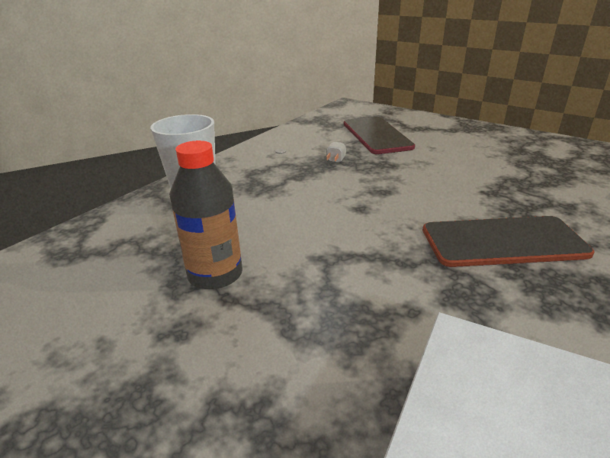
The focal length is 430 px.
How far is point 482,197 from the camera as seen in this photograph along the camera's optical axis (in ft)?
1.806

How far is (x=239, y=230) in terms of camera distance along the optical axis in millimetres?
498

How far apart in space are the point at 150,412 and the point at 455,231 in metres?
0.343

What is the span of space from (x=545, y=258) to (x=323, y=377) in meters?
0.263

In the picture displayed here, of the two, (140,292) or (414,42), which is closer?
(140,292)

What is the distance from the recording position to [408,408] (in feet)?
0.741

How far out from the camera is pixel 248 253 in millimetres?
459

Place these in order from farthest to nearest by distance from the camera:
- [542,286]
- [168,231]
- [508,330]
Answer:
[168,231] > [542,286] > [508,330]

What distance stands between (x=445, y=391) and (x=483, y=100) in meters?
0.859

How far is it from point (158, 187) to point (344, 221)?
0.882 ft

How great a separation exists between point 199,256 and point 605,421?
30.9cm

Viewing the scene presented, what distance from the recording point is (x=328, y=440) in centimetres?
27.9

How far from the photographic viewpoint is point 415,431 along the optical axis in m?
0.215

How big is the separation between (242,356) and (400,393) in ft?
0.405

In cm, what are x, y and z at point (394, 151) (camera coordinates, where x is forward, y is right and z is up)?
(67.9, 14.1, 12.2)

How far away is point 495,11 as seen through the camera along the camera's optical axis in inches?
33.65

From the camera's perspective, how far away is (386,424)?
0.943ft

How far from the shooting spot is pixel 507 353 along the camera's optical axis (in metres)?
0.255

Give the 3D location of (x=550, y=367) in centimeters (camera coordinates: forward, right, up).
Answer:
(24.6, 14.0, -7.9)

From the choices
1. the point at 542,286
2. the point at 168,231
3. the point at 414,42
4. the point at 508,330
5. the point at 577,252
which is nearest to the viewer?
the point at 508,330

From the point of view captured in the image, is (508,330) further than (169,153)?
No

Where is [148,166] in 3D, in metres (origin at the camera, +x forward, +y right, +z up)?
(2.674, -0.972, 0.385)
